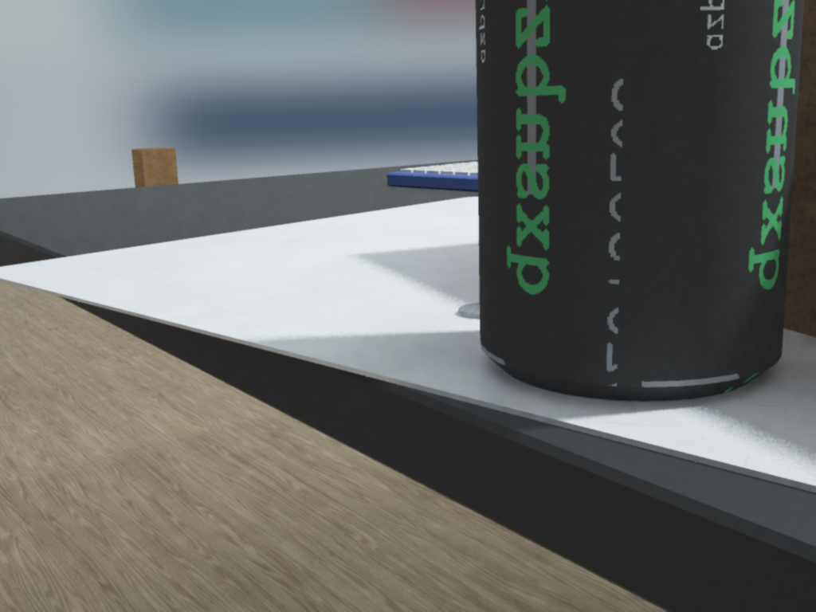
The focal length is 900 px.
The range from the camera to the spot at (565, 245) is 23.5 cm.
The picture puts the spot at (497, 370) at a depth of 27.5 cm.
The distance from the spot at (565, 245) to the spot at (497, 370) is 5.5 cm.
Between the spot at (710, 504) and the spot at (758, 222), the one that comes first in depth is the spot at (710, 504).
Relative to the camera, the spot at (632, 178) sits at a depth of 22.4 cm.
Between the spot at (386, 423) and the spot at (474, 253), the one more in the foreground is the spot at (386, 423).
